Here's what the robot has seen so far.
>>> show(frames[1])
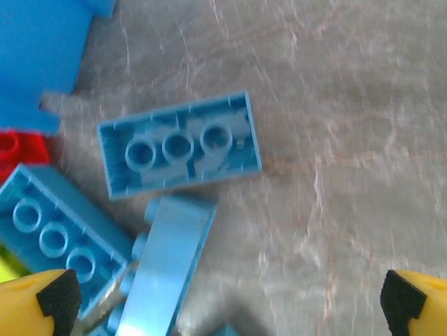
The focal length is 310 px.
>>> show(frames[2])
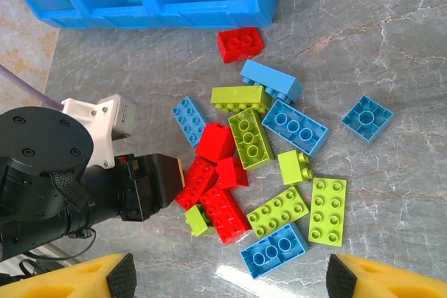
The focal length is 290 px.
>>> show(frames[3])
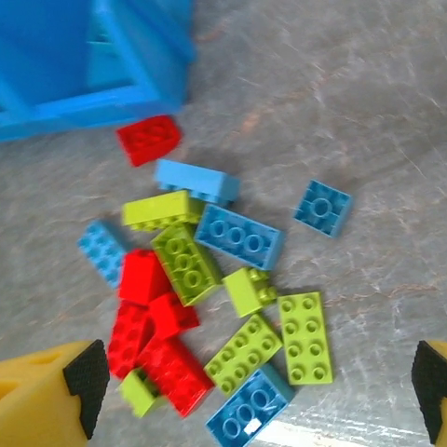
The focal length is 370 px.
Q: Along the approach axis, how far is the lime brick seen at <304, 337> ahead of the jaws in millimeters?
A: 130 millimeters
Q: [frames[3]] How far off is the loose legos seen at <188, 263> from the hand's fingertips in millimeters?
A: 214 millimeters
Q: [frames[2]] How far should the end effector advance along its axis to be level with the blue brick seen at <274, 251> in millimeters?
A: 157 millimeters
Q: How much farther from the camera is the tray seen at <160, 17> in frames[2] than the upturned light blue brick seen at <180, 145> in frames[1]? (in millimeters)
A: 244 millimeters
